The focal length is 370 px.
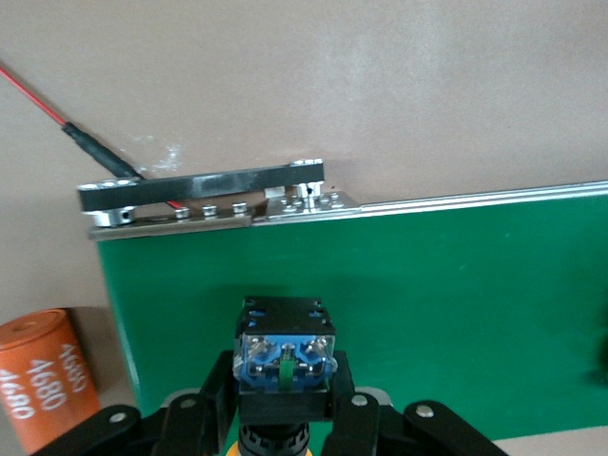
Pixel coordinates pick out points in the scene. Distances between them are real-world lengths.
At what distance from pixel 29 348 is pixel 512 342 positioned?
286mm

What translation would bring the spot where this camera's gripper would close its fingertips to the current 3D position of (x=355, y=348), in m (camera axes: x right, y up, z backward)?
(0.037, -0.002, -0.038)

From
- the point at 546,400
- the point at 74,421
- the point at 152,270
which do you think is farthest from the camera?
the point at 74,421

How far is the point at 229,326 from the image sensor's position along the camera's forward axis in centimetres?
19.5

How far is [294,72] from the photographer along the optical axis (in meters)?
0.230

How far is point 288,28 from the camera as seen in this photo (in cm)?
22.3

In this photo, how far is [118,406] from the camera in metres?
0.110

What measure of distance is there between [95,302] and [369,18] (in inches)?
10.36

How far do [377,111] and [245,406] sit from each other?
192 mm

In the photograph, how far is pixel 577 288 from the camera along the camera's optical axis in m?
0.203

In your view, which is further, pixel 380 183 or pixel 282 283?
pixel 380 183

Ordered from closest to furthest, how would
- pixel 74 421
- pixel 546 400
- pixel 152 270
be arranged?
pixel 152 270 < pixel 546 400 < pixel 74 421

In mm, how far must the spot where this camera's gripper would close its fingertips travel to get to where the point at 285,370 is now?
41

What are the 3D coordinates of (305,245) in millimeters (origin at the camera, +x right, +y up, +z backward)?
(-1, -7, -186)

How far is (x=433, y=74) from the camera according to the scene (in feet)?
0.779

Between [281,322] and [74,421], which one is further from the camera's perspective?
[74,421]

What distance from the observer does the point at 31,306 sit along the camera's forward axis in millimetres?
255

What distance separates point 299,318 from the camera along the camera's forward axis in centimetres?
13.7

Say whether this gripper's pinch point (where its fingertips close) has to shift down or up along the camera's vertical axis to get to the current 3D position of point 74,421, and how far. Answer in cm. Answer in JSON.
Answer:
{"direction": "down", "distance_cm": 6.4}

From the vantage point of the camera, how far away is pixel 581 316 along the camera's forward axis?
207 mm

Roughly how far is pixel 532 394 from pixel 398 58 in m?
0.221

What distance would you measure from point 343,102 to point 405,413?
18.8 centimetres

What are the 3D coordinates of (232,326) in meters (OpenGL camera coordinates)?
(-0.040, -0.050, -0.195)

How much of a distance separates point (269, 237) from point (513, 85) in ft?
0.641

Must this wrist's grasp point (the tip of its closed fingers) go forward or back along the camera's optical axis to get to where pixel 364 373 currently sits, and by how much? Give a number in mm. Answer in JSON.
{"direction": "forward", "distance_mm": 42}

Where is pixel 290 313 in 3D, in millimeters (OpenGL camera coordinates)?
(-6, -31, -141)

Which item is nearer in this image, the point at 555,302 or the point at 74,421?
the point at 555,302
